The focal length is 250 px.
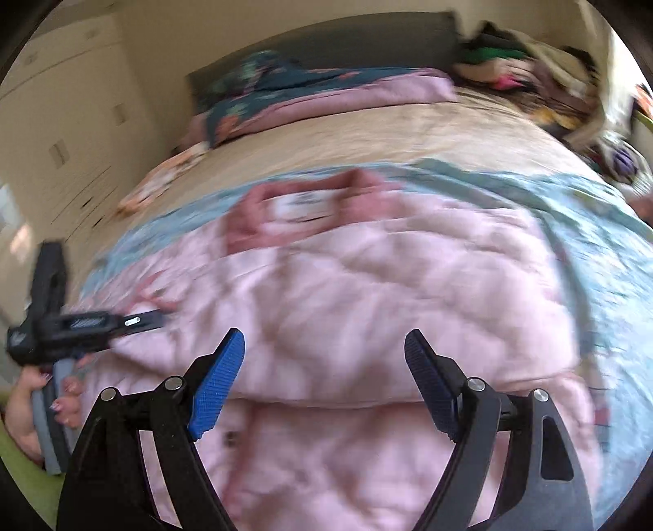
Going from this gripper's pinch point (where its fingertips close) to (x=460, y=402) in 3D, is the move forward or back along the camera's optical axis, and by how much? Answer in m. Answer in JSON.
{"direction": "back", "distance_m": 0.066}

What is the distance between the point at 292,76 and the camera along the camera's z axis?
1022 millimetres

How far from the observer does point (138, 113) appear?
1663 millimetres

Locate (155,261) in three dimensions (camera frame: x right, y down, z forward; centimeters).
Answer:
(-28.4, -1.2, 35.1)

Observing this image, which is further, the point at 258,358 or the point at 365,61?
the point at 365,61

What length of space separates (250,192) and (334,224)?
0.541 ft

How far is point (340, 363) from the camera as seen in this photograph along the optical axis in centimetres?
14.1

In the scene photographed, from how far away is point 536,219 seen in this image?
0.805 feet

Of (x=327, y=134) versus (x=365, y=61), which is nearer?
(x=327, y=134)

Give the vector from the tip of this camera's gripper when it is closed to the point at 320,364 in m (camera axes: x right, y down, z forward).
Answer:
(-0.004, 0.022, 0.015)

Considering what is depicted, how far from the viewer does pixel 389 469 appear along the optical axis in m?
0.11

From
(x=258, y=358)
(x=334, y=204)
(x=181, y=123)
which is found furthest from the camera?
(x=181, y=123)

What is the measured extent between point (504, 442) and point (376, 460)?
0.08 m

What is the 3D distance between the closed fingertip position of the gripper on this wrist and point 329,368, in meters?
0.03

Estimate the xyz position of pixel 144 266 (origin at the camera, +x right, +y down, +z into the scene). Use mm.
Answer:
(-306, -2, 346)

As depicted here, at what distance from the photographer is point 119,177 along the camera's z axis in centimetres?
161.5

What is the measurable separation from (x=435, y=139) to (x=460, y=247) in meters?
0.46

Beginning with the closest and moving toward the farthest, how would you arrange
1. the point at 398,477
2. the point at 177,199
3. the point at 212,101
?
the point at 398,477, the point at 177,199, the point at 212,101

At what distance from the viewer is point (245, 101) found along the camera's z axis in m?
0.98

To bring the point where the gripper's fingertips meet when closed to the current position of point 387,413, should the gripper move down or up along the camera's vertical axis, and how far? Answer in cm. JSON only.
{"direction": "down", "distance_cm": 5.7}

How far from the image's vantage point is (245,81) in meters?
1.00

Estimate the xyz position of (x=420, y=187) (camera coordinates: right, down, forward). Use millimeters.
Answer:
(149, -126, 356)

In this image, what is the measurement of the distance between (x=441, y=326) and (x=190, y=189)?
79.1 centimetres

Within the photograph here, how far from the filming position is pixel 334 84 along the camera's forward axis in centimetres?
90.9

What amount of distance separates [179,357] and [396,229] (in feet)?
0.72

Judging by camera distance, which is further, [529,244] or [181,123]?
[181,123]

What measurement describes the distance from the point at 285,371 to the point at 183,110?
2672 millimetres
